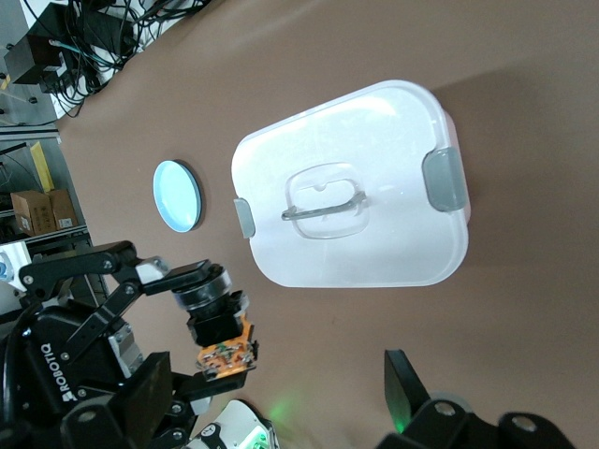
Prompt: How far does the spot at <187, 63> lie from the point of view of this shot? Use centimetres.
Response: around 79 cm

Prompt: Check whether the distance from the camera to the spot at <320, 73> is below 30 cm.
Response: no

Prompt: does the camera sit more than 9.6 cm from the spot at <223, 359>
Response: yes

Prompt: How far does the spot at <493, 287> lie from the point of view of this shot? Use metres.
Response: around 0.52 m

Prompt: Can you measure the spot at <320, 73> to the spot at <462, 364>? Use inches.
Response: around 21 in

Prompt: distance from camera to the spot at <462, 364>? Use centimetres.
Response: around 58 cm

